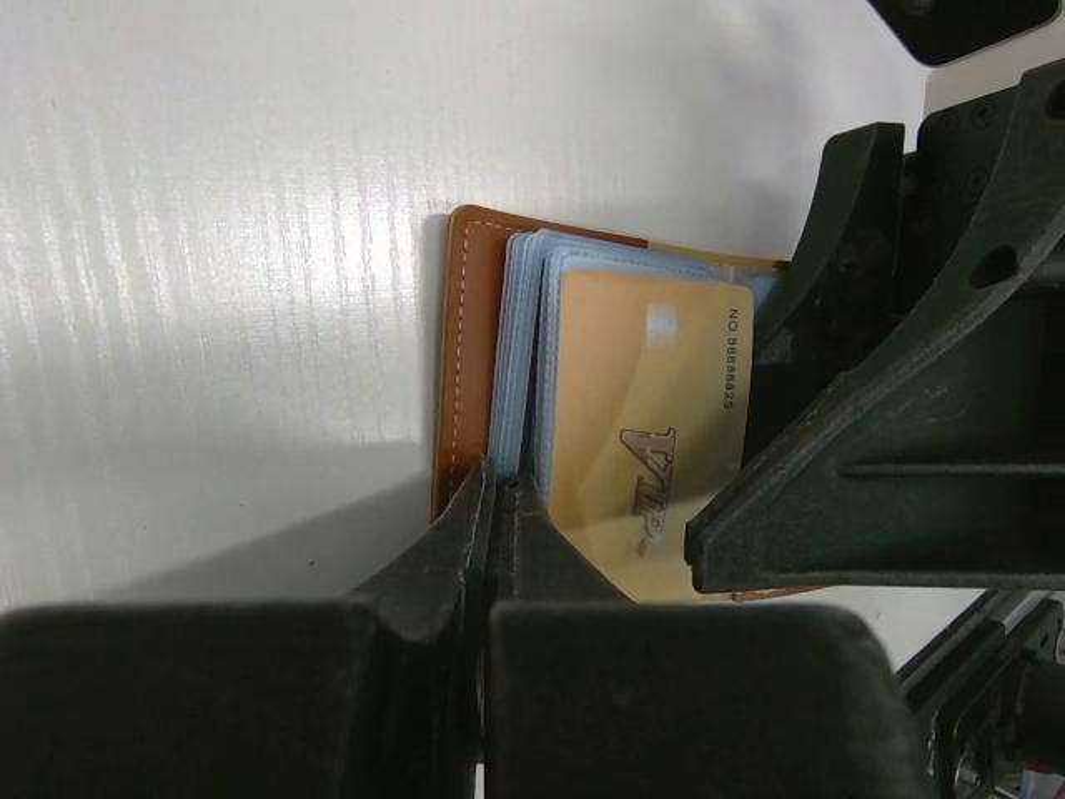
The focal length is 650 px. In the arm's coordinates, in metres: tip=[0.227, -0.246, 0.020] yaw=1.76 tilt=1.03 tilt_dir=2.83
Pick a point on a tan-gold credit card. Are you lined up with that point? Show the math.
Tan-gold credit card: at (653, 383)
Spot straight below the gripper: (485, 485)
Gap right in the image ≈ 0.029 m
Gap up in the image ≈ 0.025 m
Image right, in the arm's axes = (cos(yaw), sin(yaw)) = (cos(1.76), sin(1.76)) = (-0.188, 0.982)
Image up, in the arm's axes = (-sin(yaw), cos(yaw)) = (-0.982, -0.188)
Move = gap right × image right + gap up × image up = 0.029 × (-0.188, 0.982) + 0.025 × (-0.982, -0.188) = (-0.030, 0.024) m
New position = tip + move = (0.227, -0.246) + (-0.030, 0.024) = (0.197, -0.222) m
Distance to move = √((-0.030)² + 0.024²) = 0.038 m
Lined up (within 0.02 m)? 0.038 ≥ 0.02, so no
